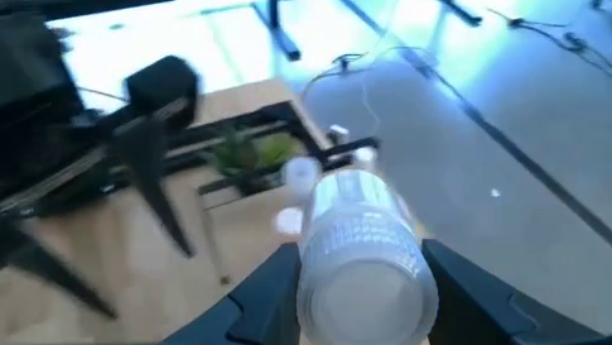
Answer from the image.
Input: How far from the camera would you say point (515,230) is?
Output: 162.0 cm
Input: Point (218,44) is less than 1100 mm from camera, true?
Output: nope
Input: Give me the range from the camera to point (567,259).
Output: 152.1 cm
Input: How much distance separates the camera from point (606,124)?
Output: 210.3 cm
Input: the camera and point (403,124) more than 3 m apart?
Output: nope
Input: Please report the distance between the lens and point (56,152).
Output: 21.5 cm
